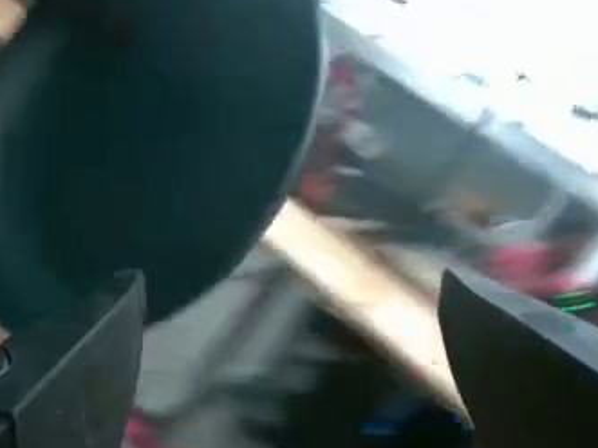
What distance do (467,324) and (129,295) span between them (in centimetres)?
5.5

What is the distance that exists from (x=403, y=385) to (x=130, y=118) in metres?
2.12

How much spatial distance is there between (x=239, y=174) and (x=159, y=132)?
0.05m

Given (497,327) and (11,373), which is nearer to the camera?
(11,373)

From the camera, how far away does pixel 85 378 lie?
76 mm

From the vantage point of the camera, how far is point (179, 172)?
0.24 metres

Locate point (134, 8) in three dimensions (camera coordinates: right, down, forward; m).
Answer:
(-0.079, -0.103, 0.270)

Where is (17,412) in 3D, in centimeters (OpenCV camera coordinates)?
(-2.8, 1.9, 5.8)

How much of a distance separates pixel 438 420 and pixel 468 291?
241.8 cm

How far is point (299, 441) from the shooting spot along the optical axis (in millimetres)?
2271

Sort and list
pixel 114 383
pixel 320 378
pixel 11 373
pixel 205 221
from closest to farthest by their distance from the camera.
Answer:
pixel 11 373
pixel 114 383
pixel 205 221
pixel 320 378

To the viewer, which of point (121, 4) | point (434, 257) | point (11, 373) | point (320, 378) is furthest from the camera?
point (434, 257)

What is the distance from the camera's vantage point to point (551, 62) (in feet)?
11.89

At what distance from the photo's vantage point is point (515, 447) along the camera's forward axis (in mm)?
86

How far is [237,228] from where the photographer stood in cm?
21.6

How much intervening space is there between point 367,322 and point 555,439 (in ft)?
5.29

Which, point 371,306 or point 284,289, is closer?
point 371,306

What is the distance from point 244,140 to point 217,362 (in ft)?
6.70

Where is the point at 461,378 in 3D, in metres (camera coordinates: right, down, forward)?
(0.027, 0.025, 0.100)

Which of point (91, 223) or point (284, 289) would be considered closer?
point (91, 223)

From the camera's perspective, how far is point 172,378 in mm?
2270

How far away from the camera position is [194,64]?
254mm

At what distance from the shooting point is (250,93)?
237 mm
